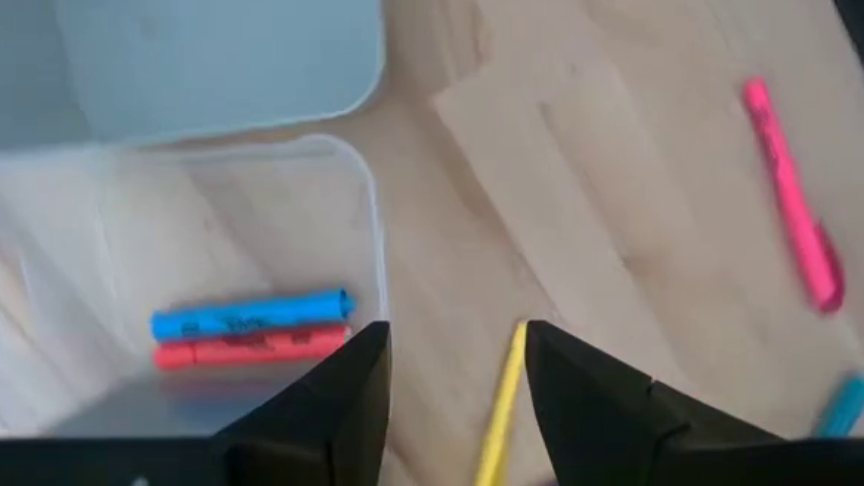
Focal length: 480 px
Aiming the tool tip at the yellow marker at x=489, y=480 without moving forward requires 3.5 cm to the right and 18.0 cm down.
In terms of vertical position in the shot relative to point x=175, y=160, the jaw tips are further down.
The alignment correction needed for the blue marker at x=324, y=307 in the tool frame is 6.4 cm to the left and 6.2 cm down.
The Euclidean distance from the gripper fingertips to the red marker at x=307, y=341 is 18.2 cm.
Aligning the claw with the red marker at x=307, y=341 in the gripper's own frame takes 7.4 cm to the left and 8.1 cm down.
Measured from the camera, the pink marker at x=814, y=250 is 26.1 cm away.
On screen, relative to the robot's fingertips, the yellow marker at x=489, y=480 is lower.
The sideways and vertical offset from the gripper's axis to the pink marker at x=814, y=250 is 20.8 cm to the right and 2.7 cm down.
